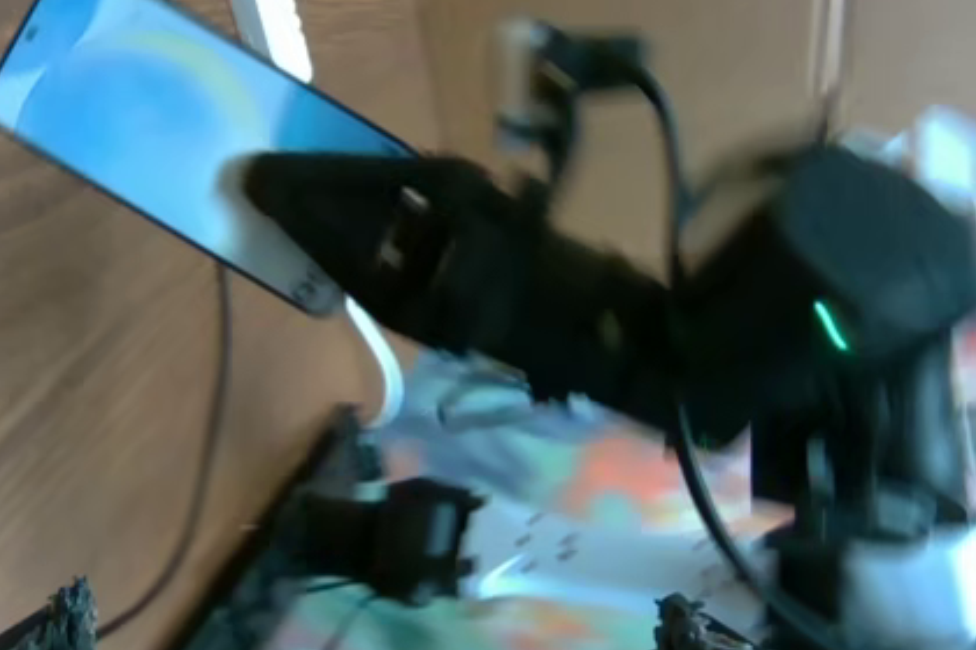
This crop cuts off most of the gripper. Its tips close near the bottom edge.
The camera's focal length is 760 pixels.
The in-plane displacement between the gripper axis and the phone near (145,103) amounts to 88mm to the left and 40mm up.
